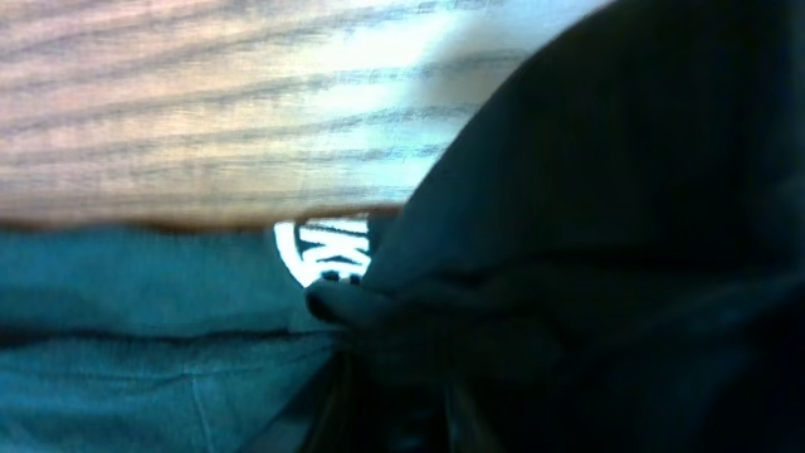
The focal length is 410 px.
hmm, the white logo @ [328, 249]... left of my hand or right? left
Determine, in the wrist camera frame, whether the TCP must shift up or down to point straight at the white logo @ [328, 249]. up
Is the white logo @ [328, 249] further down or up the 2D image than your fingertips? up
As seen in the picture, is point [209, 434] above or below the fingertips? below
